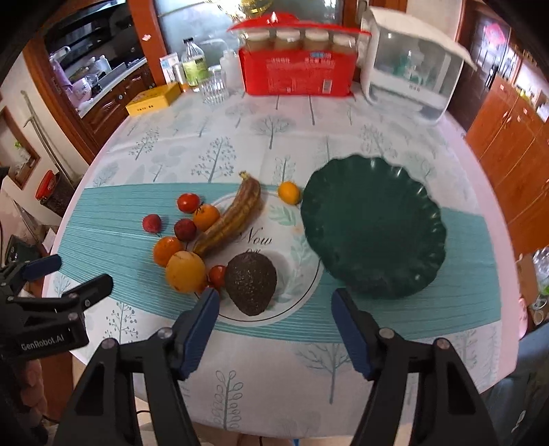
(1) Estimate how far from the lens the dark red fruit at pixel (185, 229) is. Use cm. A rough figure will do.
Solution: 28 cm
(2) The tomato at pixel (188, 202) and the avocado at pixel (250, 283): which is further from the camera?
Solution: the tomato
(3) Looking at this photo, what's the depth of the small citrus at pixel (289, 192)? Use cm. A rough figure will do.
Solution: 30 cm
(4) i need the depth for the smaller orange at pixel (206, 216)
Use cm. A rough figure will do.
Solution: 28 cm
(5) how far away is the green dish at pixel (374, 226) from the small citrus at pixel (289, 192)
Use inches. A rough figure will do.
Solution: 5 in
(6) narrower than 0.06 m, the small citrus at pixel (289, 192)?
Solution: yep
